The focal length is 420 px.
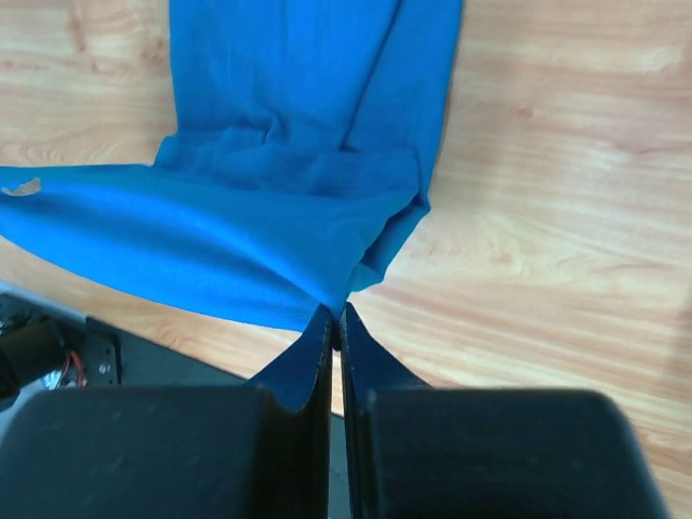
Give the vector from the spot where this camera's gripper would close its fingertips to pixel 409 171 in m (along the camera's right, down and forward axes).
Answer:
(0.045, -0.075, 0.119)

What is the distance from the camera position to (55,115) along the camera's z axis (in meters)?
0.394

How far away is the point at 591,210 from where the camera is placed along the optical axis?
243mm

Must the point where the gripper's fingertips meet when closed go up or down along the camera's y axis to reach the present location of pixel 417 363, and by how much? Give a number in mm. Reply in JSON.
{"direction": "down", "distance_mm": 60}

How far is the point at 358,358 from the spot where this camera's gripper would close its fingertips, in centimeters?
5.5

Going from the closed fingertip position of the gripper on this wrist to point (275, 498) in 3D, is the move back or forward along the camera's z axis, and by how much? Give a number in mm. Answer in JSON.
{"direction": "back", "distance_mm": 104}

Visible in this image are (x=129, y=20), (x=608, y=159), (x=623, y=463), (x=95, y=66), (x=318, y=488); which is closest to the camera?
(x=623, y=463)

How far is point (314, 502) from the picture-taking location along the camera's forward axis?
7.1cm

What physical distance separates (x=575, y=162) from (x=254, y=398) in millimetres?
258

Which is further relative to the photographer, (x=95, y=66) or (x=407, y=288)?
(x=95, y=66)

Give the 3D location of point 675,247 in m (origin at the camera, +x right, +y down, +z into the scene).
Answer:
(0.188, -0.006, 0.232)

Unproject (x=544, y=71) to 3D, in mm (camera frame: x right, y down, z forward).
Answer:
(114, -104, 232)

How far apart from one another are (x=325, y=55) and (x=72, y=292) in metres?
0.387

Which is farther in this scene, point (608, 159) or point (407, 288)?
point (407, 288)

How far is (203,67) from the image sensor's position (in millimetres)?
303

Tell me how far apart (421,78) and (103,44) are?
27.5cm

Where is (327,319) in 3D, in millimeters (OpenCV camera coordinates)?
(-4, 19, 126)

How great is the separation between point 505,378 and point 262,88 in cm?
26.6

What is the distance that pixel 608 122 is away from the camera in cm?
22.8

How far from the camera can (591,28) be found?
0.717 ft

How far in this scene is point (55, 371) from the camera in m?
0.469

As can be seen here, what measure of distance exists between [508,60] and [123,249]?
22.8 cm

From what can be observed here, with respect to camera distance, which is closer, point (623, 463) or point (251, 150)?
point (623, 463)

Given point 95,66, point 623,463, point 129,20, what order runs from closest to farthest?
point 623,463 → point 129,20 → point 95,66

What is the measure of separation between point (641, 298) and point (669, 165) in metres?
0.078

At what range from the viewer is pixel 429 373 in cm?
31.6

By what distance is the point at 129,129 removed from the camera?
0.363 metres
